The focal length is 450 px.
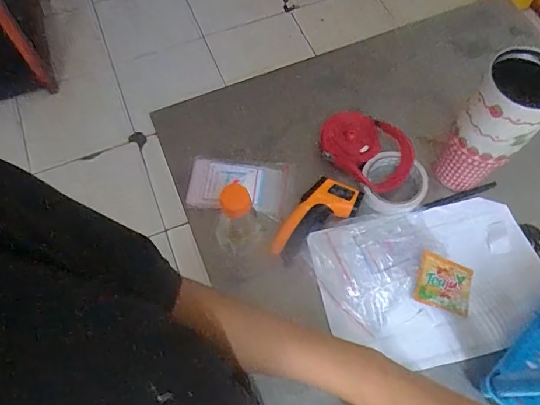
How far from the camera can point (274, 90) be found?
813 mm

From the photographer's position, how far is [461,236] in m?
0.642

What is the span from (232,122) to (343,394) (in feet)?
1.999

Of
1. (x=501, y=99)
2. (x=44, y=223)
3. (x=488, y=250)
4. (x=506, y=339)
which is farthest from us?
(x=488, y=250)

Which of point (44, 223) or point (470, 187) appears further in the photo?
point (470, 187)

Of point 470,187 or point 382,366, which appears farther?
point 470,187

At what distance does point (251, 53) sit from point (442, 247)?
1.420 feet

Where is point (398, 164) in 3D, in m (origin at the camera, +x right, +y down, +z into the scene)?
(0.196, -0.059, 0.687)

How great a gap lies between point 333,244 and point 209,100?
14.06 inches

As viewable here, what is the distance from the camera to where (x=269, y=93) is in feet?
2.663

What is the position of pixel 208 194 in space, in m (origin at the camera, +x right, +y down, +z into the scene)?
(-0.094, -0.012, 0.681)

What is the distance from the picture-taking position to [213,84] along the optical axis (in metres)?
0.775

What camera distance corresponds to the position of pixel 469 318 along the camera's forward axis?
0.588 metres

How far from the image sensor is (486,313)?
585 millimetres

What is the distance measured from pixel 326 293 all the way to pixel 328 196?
0.448ft

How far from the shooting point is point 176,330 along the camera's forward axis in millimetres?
366

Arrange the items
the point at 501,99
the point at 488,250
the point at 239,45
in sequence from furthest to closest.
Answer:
the point at 239,45 → the point at 488,250 → the point at 501,99

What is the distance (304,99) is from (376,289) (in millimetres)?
394

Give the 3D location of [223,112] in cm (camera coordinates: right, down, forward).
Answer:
(-8.6, -16.4, 82.2)

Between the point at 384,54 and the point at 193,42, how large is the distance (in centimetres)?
36.6

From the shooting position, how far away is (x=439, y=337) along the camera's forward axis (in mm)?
584

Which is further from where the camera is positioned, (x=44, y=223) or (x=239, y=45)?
(x=239, y=45)

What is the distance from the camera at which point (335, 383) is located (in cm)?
32.6
